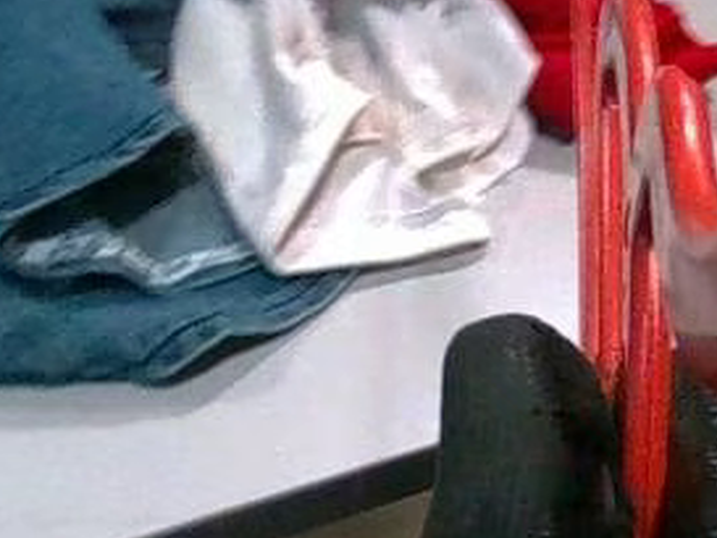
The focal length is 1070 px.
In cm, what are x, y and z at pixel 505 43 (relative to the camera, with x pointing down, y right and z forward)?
(-8.0, 5.2, 37.6)

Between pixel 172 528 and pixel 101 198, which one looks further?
pixel 101 198

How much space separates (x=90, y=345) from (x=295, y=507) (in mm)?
68

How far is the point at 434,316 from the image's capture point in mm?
314

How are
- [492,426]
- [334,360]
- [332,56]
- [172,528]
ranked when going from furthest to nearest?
[332,56] → [334,360] → [172,528] → [492,426]

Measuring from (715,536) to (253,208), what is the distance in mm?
264

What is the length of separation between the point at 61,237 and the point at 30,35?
67 mm

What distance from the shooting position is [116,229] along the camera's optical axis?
0.32 m

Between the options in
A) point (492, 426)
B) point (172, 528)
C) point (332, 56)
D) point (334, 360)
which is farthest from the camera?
point (332, 56)

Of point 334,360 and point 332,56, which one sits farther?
point 332,56

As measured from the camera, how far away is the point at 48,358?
0.28 metres

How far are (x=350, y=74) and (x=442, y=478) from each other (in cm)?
30.8

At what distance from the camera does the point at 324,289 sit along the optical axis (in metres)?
0.32

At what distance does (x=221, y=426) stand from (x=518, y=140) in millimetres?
170

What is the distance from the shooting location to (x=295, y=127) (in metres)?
0.33

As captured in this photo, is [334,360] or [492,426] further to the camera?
[334,360]

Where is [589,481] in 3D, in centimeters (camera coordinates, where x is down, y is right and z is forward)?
(1.3, 1.4, 6.6)

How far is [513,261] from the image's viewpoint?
33.8 cm

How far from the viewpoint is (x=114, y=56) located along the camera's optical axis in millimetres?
353

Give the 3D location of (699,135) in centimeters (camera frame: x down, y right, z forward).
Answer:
(-0.9, 2.2, 6.8)

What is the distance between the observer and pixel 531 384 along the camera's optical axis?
0.07 m

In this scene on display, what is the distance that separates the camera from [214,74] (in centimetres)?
36.6

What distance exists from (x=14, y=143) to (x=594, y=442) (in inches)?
10.46
